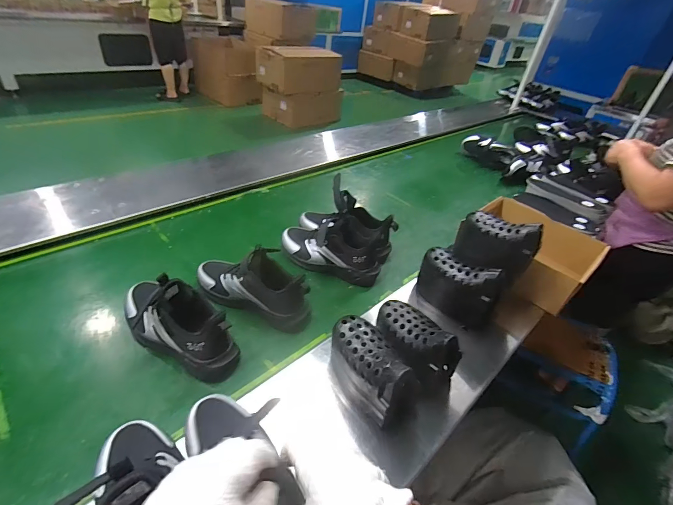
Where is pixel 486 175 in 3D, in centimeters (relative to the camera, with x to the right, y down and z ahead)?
(59.4, -30.5, 136.5)

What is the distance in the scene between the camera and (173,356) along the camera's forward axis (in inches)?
21.66

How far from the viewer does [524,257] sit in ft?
2.00

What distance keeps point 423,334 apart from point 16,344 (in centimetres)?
65.0

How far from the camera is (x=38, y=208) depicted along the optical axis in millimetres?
798

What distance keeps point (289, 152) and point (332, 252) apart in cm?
71.5

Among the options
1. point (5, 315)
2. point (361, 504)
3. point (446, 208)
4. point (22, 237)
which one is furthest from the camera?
point (446, 208)

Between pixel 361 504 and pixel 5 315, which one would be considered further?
pixel 5 315

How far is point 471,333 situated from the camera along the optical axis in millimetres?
654

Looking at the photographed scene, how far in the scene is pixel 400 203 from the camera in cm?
106.9

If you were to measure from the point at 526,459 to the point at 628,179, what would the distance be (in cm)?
78.5

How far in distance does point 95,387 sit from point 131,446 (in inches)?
7.79

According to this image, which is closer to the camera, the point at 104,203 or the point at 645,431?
the point at 104,203

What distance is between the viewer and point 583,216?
0.88 m

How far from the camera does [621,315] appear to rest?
54.79 inches

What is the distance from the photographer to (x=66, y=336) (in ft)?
1.96

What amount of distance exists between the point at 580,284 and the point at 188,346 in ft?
2.33

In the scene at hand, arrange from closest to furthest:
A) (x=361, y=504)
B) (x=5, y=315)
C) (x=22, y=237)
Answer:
(x=361, y=504) → (x=5, y=315) → (x=22, y=237)

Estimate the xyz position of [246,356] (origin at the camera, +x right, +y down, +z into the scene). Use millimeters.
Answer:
(-157, 180, 599)

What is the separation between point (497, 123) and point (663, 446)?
186.8cm

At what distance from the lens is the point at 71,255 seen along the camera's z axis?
72.3 cm

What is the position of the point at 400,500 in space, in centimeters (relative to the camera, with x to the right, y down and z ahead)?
(5.5, 21.4, 29.8)

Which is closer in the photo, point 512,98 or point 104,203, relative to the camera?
point 104,203
